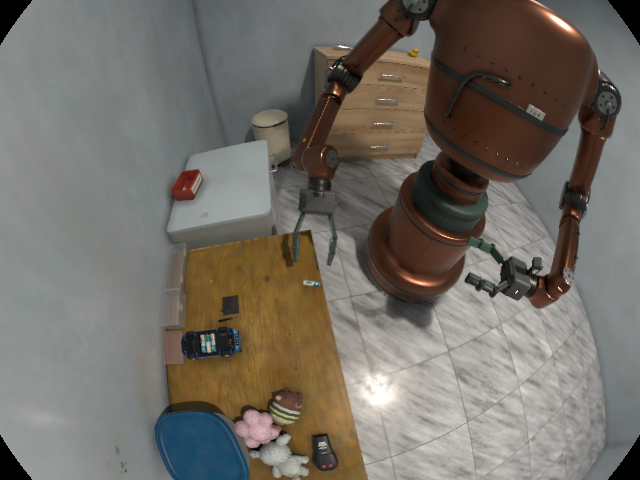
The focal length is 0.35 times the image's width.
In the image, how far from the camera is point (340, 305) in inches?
40.23

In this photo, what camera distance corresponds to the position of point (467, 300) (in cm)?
100.9

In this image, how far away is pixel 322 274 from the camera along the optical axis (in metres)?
1.112

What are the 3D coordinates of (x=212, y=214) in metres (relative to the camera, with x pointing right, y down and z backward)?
(-0.366, -0.087, -0.707)

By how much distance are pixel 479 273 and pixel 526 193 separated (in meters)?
1.241

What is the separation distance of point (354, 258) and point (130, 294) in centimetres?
99.5

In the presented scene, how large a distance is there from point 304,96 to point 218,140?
0.723 m

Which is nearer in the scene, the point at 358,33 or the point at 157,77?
the point at 157,77

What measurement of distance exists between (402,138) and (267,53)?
3.720ft

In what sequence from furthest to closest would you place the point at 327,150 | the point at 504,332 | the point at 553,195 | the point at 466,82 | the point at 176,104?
the point at 553,195 > the point at 504,332 > the point at 176,104 > the point at 327,150 > the point at 466,82

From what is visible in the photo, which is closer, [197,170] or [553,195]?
[197,170]

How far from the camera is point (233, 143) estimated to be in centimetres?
166.2

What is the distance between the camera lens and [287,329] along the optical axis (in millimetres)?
581

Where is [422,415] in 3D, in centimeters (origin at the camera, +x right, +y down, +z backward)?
(45.2, 77.3, -71.1)

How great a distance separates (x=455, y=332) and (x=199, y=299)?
112.7 cm

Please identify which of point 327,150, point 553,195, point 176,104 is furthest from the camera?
point 553,195

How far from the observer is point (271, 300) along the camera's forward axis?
0.628 m

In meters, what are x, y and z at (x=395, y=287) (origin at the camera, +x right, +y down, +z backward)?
(0.328, 0.206, -0.930)

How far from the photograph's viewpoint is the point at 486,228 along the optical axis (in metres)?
1.282

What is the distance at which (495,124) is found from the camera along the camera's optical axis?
1.069ft

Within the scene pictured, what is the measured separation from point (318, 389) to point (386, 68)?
1523 mm

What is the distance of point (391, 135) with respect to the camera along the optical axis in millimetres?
1432

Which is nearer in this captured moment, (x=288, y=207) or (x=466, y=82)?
(x=466, y=82)
